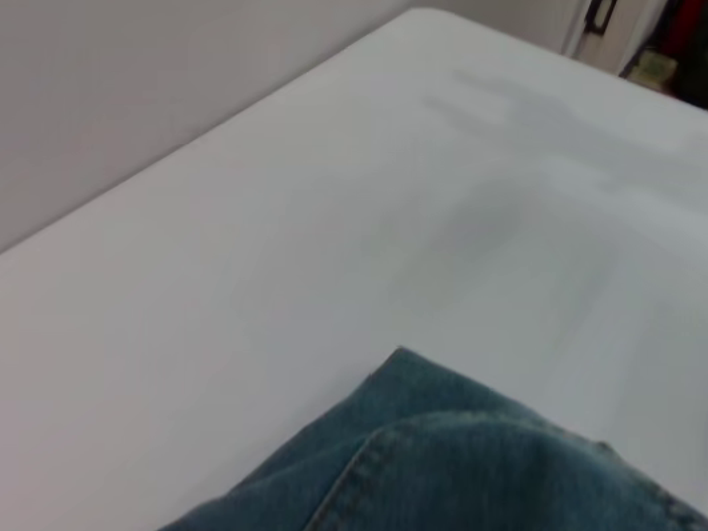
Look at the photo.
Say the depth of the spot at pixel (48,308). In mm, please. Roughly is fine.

around 333 millimetres

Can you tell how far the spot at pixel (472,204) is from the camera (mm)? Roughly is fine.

around 438 millimetres

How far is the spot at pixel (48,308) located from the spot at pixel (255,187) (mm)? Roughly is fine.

around 126 millimetres

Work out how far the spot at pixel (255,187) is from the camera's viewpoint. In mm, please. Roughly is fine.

around 418 millimetres

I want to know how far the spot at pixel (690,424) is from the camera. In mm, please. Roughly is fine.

around 343 millimetres

